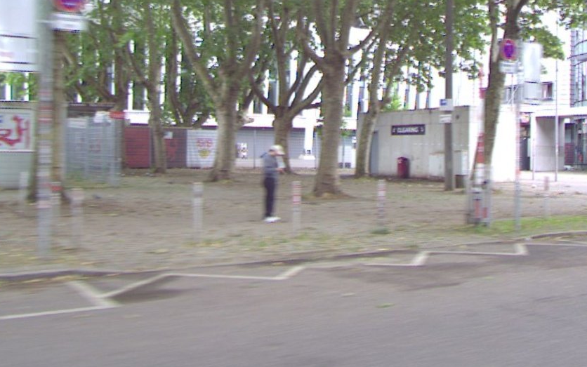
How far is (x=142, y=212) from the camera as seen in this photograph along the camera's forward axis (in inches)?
599

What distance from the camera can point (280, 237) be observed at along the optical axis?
11806mm

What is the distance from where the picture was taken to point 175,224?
13229mm

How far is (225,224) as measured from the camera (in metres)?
13.5

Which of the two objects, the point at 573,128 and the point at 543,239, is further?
the point at 573,128

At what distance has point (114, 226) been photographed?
501 inches

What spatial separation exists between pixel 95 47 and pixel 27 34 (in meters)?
28.0

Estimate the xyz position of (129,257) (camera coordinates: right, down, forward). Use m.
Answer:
(-2.28, 0.98, 9.71)

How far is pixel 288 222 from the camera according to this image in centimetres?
1413

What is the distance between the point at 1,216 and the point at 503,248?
9631mm

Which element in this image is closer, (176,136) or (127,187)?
(127,187)

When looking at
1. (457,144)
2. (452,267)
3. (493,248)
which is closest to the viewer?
(452,267)

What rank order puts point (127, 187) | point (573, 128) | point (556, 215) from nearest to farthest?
point (556, 215) → point (127, 187) → point (573, 128)

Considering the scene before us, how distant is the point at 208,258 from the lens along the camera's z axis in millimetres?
9848

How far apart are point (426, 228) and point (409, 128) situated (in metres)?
22.2

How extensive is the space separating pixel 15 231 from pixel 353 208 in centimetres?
820

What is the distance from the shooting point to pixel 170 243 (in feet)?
35.7

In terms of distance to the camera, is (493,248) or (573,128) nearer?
(493,248)

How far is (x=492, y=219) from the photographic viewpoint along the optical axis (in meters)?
14.6

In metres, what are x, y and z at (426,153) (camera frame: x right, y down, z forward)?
(6.48, -1.43, 33.65)

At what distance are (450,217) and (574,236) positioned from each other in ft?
10.4

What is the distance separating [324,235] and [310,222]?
5.54 feet

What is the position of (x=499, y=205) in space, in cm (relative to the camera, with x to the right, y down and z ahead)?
(551, 56, 1854)
